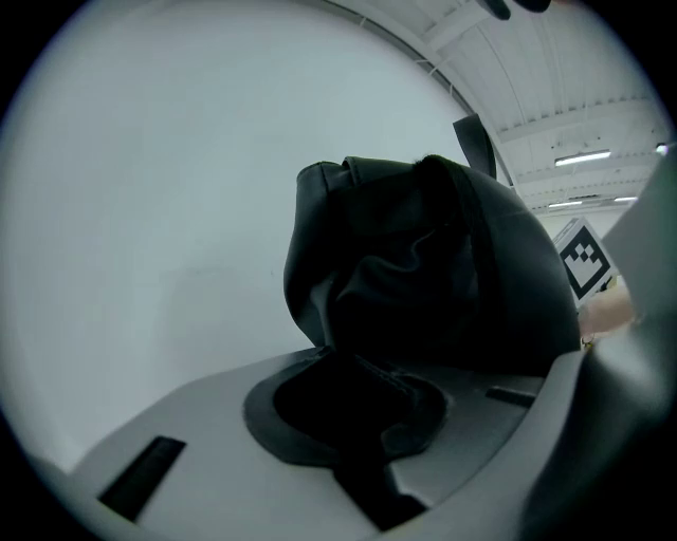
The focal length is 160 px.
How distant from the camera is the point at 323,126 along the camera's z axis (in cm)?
31.6

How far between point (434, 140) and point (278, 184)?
764 mm

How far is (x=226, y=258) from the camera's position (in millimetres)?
255

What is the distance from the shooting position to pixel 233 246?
0.852 feet

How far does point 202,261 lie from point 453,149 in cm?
119.0

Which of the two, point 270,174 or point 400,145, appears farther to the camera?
point 400,145

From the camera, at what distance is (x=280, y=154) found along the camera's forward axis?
11.13 inches

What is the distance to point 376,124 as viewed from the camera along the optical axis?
39.1 cm

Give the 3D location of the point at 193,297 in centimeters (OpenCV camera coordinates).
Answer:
(-26.1, 5.1, 22.8)

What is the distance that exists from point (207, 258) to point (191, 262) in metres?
0.032

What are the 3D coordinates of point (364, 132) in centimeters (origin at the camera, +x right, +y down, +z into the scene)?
(7.6, -39.1, 36.9)

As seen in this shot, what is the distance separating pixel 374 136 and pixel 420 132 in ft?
1.070

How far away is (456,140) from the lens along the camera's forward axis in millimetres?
708

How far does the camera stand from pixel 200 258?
0.234m

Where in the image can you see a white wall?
[159, 210]

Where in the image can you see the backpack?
(423, 264)

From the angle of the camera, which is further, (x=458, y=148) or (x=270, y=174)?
(x=458, y=148)

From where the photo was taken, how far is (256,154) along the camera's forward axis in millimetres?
265

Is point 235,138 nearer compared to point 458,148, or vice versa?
point 235,138
